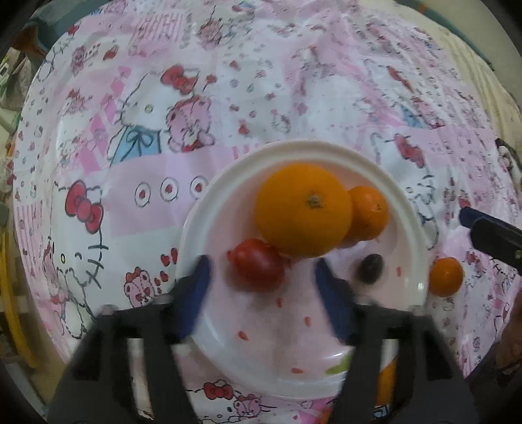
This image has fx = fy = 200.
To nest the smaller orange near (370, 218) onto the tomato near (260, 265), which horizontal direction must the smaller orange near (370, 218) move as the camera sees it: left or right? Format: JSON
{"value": "left"}

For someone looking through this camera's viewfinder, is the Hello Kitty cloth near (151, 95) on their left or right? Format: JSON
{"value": "left"}

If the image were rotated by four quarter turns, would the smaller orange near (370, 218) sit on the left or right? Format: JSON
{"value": "right"}

